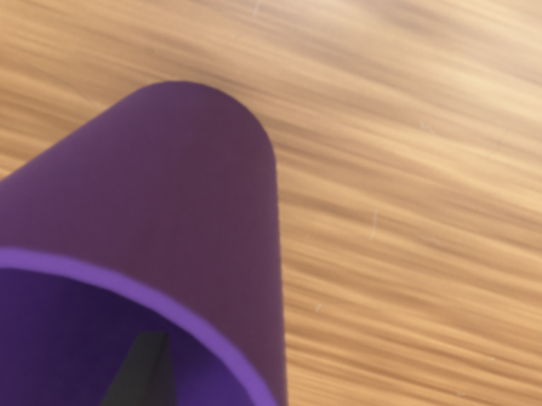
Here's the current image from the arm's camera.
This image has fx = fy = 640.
the cup at pixel (60, 342) depth - 15.9 cm
the spot at (488, 129) depth - 17.9 cm
distance camera to the spot at (215, 395) - 14.7 cm
the spot at (113, 161) range from camera - 11.7 cm
the spot at (234, 246) z-depth - 11.2 cm
the cup at pixel (60, 342) distance from the spot at (75, 396) - 1.4 cm
the spot at (491, 95) observed depth - 17.4 cm
